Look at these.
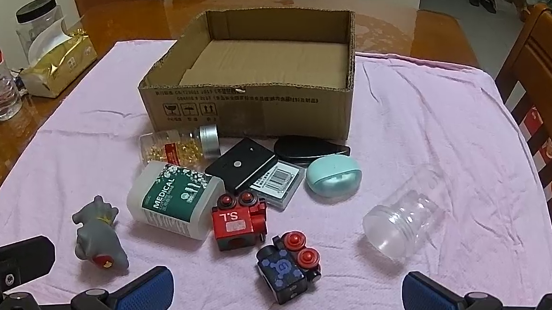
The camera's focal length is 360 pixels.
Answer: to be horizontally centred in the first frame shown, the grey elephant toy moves right.
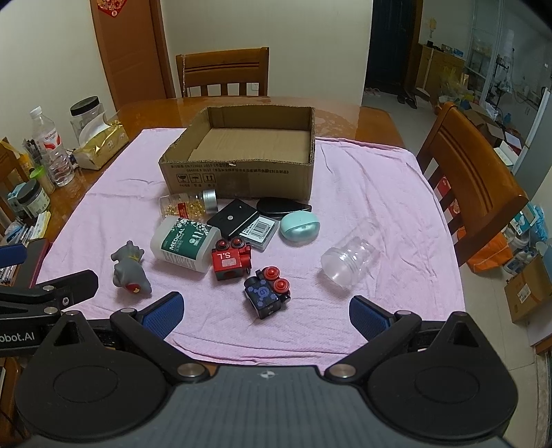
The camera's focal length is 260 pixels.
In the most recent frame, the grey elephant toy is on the left.
